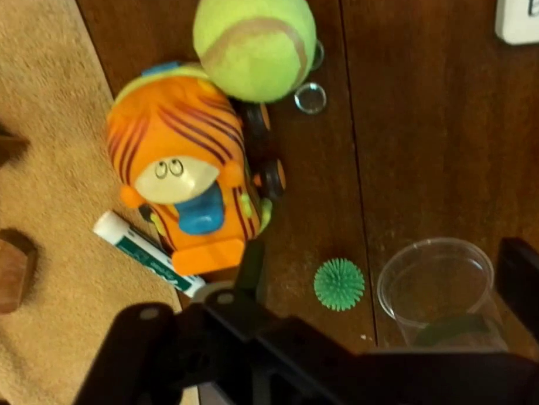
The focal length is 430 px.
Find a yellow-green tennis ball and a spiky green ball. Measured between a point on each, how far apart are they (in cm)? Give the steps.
Yellow-green tennis ball: at (254, 44), depth ≈ 19.4 cm
Spiky green ball: at (339, 283), depth ≈ 32.6 cm
Gap in the image plane ≈ 14.4 cm
Depth gap = 32.6 - 19.4 = 13.2 cm
Total distance = √(gap in the image plane² + depth gap²) = √(14.4² + 13.2²) = 19.5 cm
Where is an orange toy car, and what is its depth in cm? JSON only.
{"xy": [171, 132], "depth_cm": 22.4}
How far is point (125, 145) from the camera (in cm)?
23.0
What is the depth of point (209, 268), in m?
0.265
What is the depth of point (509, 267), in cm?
15.0
